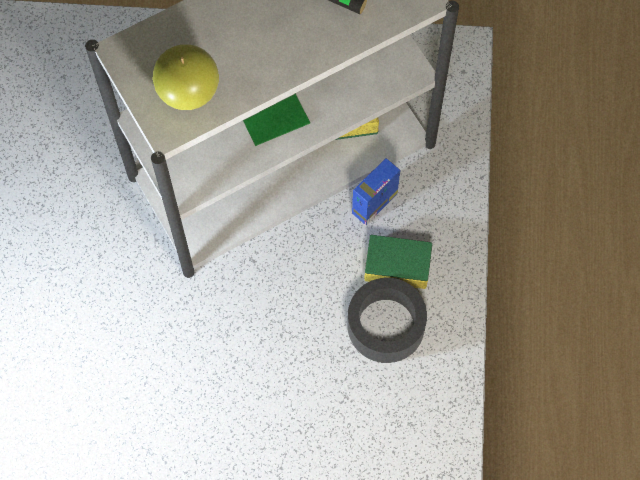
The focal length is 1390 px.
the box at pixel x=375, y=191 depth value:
6.2 feet
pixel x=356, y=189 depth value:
6.2 feet
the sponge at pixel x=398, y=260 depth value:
6.3 feet
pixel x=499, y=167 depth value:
9.5 feet
